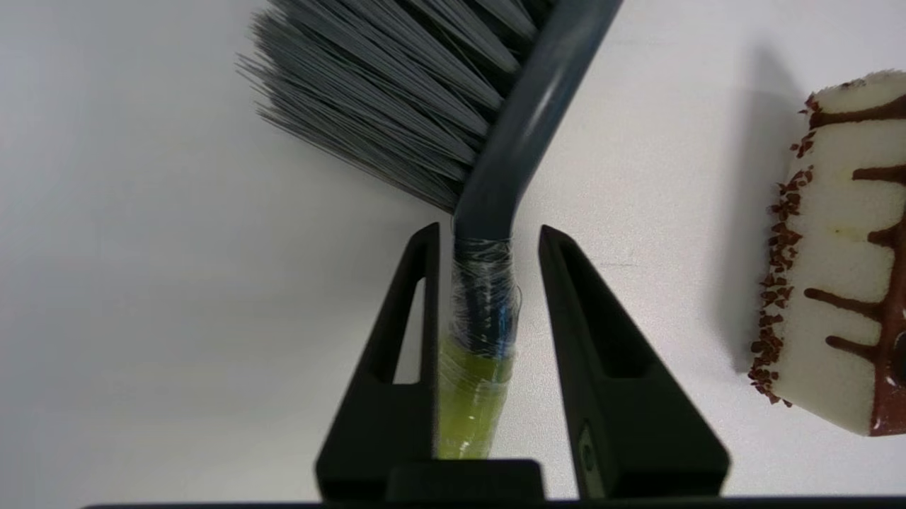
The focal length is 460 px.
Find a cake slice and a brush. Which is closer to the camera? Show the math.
Cake slice: pixel (829, 368), depth: about 13.0 cm
Brush: pixel (388, 101), depth: about 10.5 cm
Comparison: 10.5 < 13.0
Answer: brush
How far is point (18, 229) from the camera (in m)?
0.139
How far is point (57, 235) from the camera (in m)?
0.140
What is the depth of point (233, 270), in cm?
14.5
